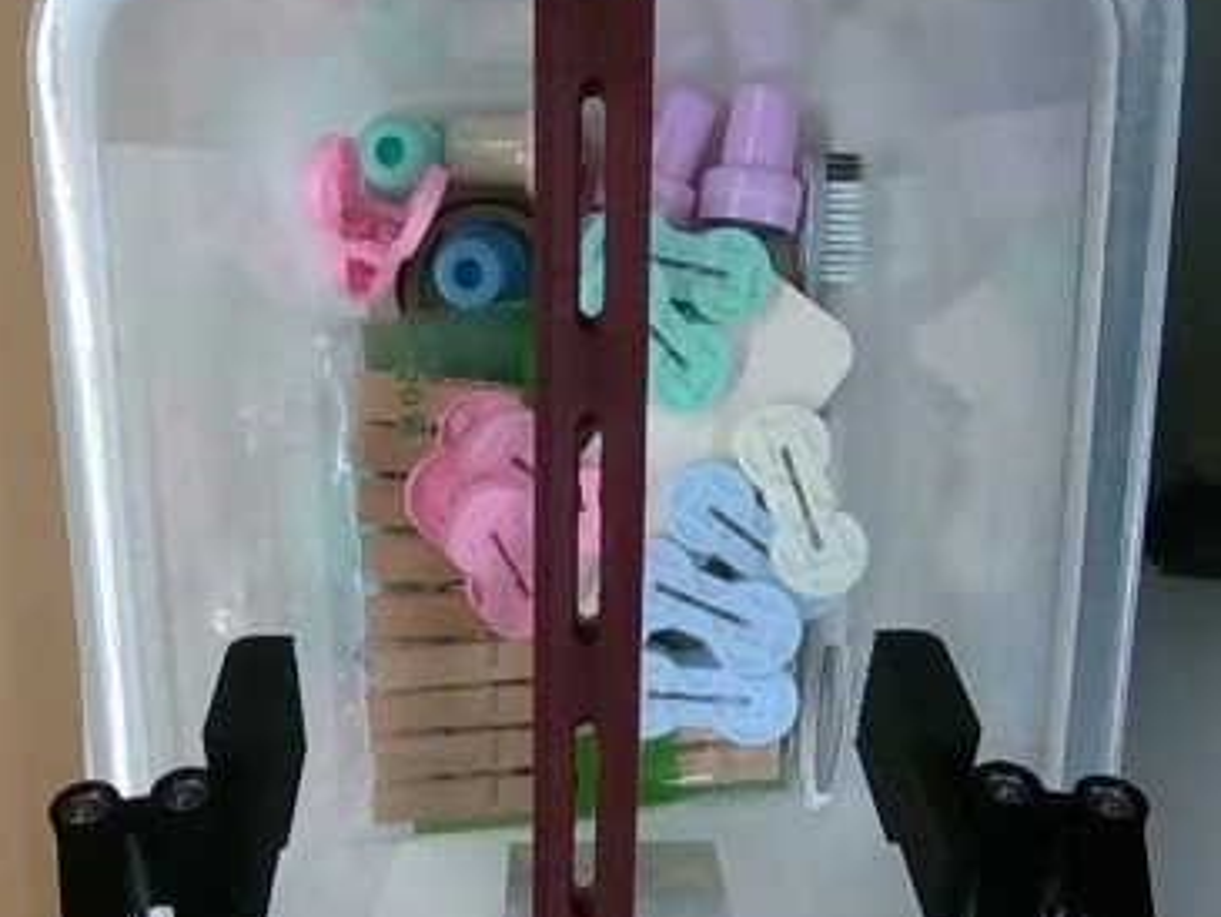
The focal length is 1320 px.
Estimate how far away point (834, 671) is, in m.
0.39
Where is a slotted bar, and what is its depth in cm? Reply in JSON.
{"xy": [590, 18], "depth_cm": 19.2}
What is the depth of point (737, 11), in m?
0.31
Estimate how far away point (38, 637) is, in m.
0.46
